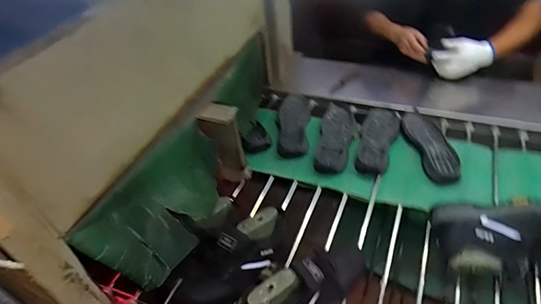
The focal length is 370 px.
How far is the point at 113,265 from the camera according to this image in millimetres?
690

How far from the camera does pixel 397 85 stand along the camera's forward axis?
4.450 ft

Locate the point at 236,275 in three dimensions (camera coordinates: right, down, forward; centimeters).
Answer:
(-7.0, 25.4, 75.8)

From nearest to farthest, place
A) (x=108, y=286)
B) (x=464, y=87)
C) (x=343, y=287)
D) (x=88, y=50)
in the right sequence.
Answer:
1. (x=88, y=50)
2. (x=343, y=287)
3. (x=108, y=286)
4. (x=464, y=87)

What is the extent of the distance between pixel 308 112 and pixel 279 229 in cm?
48.5

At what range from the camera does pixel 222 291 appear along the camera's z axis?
755mm

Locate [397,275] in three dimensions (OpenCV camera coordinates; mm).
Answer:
(373, 366, 1091)

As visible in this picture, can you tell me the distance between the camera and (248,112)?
1.124 m

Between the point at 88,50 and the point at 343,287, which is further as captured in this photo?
the point at 343,287

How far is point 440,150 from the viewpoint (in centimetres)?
100.3

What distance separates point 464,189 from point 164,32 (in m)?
0.820

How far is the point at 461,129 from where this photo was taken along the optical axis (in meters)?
1.095

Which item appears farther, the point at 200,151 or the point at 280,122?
the point at 280,122

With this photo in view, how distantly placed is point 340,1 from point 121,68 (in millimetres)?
935

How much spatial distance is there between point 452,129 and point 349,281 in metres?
0.617

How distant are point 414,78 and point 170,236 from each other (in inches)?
39.68

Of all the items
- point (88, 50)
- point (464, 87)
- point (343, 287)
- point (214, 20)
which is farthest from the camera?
point (464, 87)

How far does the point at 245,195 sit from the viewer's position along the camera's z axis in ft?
3.218

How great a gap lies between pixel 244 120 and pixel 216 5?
0.322 meters

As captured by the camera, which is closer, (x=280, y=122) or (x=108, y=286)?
(x=108, y=286)

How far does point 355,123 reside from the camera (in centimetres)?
113.0

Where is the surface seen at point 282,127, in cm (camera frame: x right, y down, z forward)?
(3.8, -7.7, 113.7)

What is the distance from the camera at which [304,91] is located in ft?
4.116
